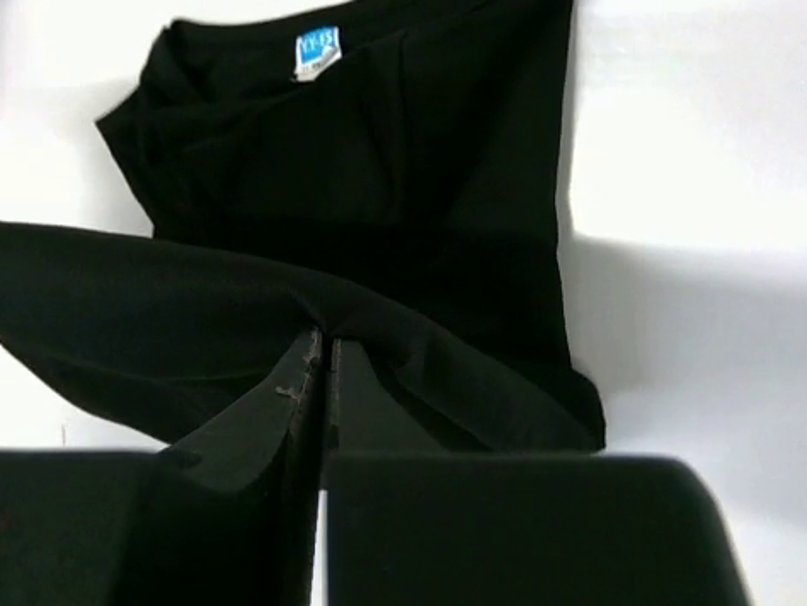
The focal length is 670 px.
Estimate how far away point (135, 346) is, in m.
0.203
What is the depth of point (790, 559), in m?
0.224
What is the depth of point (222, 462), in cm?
7.5
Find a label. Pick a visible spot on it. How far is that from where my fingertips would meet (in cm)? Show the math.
Where the fingertips would meet: pixel (331, 338), depth: about 14.9 cm
Label: pixel (317, 48), depth: about 30.4 cm
Forward = object depth - fingertip depth = 30.4 - 14.9 = 15.5 cm
Right of the fingertips: about -1.2 cm
Down from the fingertips: about -11.2 cm
Distance = sqrt(forward^2 + right^2 + down^2) = sqrt(15.5^2 + (-1.2)^2 + (-11.2)^2) = 19.2 cm
